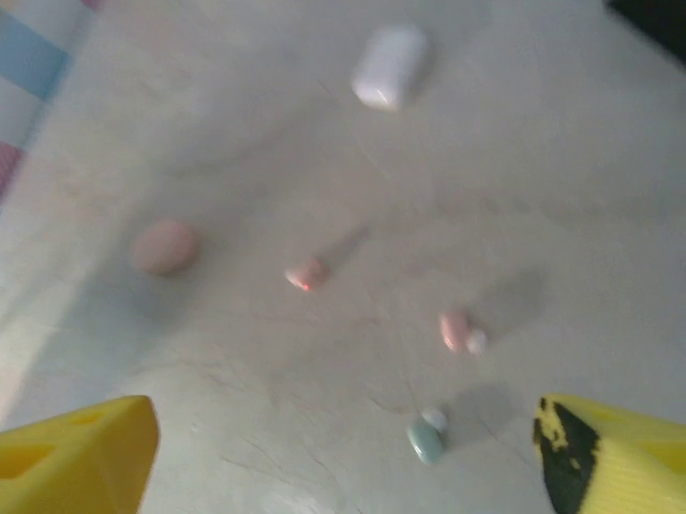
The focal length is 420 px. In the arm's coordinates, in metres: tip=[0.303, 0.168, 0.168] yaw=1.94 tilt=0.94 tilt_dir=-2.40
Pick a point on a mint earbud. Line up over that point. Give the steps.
Mint earbud: at (427, 438)
Where the gripper would land: (477, 425)
Offset right in the picture ≈ -0.025 m
Offset up in the picture ≈ -0.005 m
Picture right, in the arm's axes = (cos(yaw), sin(yaw)) = (cos(1.94), sin(1.94)) = (-0.361, 0.933)
Picture up, in the arm's axes = (-sin(yaw), cos(yaw)) = (-0.933, -0.361)
Move = offset right × picture right + offset up × picture up = -0.025 × (-0.361, 0.933) + (-0.005) × (-0.933, -0.361) = (0.014, -0.022) m
Goal = tip + move = (0.303, 0.168) + (0.014, -0.022) = (0.317, 0.146) m
Length of the move = √(0.014² + (-0.022)²) = 0.026 m
Lined up before the move (within 0.02 m)? 0.026 ≥ 0.02, so no
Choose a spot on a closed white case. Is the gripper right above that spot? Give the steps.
Closed white case: at (389, 65)
Where the gripper would land: (477, 425)
Offset right in the picture ≈ -0.024 m
Offset up in the picture ≈ 0.232 m
Picture right, in the arm's axes = (cos(yaw), sin(yaw)) = (cos(1.94), sin(1.94)) = (-0.361, 0.933)
Picture up, in the arm's axes = (-sin(yaw), cos(yaw)) = (-0.933, -0.361)
Move = offset right × picture right + offset up × picture up = -0.024 × (-0.361, 0.933) + 0.232 × (-0.933, -0.361) = (-0.208, -0.106) m
Goal = tip + move = (0.303, 0.168) + (-0.208, -0.106) = (0.095, 0.062) m
Length of the move = √((-0.208)² + (-0.106)²) = 0.233 m
Lined up (within 0.02 m)? 0.233 ≥ 0.02, so no
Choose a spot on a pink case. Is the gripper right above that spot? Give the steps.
Pink case: at (163, 246)
Where the gripper would land: (477, 425)
Offset right in the picture ≈ -0.232 m
Offset up in the picture ≈ 0.141 m
Picture right, in the arm's axes = (cos(yaw), sin(yaw)) = (cos(1.94), sin(1.94)) = (-0.361, 0.933)
Picture up, in the arm's axes = (-sin(yaw), cos(yaw)) = (-0.933, -0.361)
Move = offset right × picture right + offset up × picture up = -0.232 × (-0.361, 0.933) + 0.141 × (-0.933, -0.361) = (-0.048, -0.267) m
Goal = tip + move = (0.303, 0.168) + (-0.048, -0.267) = (0.255, -0.099) m
Length of the move = √((-0.048)² + (-0.267)²) = 0.271 m
Lined up (within 0.02 m)? 0.271 ≥ 0.02, so no
